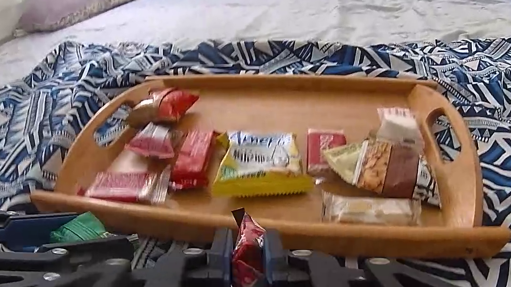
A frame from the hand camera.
Operator: With the wooden tray @ (x=295, y=104) as the reference, is the yellow pack down or up on screen?
Robot: down
Operator: The wooden tray @ (x=295, y=104): which way does the red wrapper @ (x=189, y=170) have to move to get there, right or left?
Robot: right
Operator: Is the red wrapper over 1 centimeter wide?
Robot: yes
Operator: In the wrist camera's frame, what's the left/right, up/down and forward/back translation from the yellow pack @ (x=261, y=164) to the red wrapper @ (x=189, y=170)? Give it in cm.
Robot: left: 5.8 / down: 0.5 / forward: 0.2
